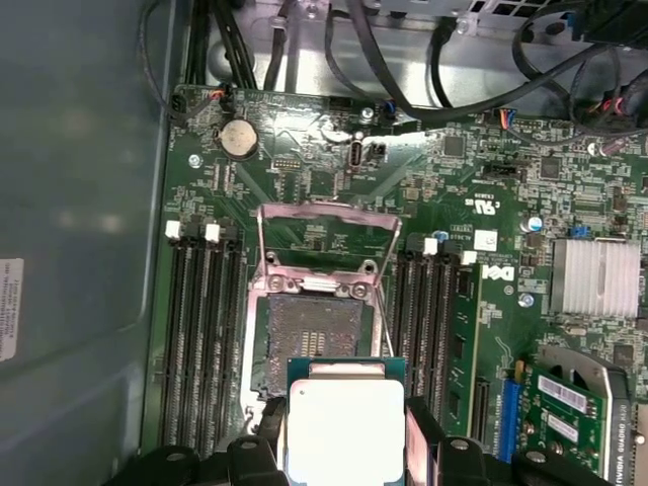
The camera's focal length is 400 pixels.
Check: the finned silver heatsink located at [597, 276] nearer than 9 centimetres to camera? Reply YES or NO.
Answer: NO
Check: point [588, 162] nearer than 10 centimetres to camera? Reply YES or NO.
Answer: NO
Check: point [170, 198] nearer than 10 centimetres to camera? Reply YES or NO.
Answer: NO
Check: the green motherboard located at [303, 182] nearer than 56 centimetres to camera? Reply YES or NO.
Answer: YES
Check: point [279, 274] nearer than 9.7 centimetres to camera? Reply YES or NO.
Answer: NO
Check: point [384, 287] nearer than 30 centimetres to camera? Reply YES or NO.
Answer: YES
